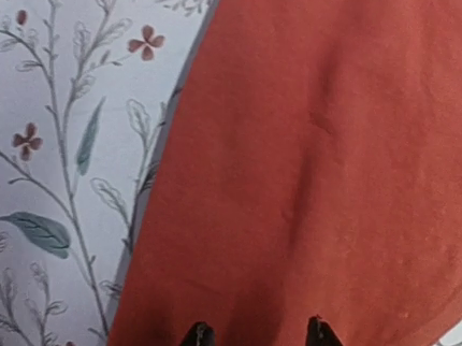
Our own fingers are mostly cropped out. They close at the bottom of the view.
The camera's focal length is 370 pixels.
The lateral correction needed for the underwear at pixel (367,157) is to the right.
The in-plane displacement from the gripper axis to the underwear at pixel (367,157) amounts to 3.8 cm to the right and 3.1 cm up.
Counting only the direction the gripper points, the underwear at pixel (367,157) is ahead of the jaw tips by 5.1 cm.
